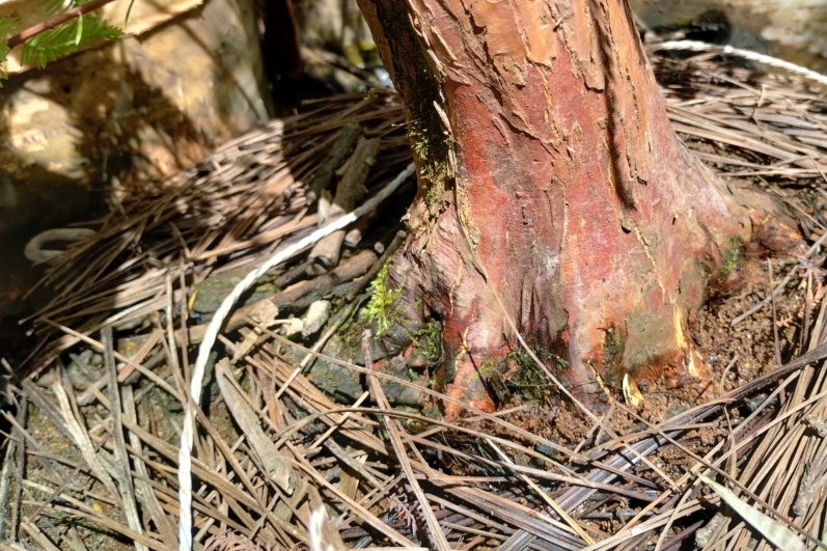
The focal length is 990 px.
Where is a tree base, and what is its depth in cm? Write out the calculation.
Position in the image: (586, 294)
Edge pixels: (411, 320), (803, 249)
Span in pixels = √((803 − 411)² + (320 − 249)²) = 398 px
True span ≈ 20.2 cm
Distance = focal length × true span ÷ span in pixels = 990 × 20.2 ÷ 398 = 50.2 cm
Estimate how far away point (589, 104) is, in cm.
44.7
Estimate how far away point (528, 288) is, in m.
0.496
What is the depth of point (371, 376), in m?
0.515
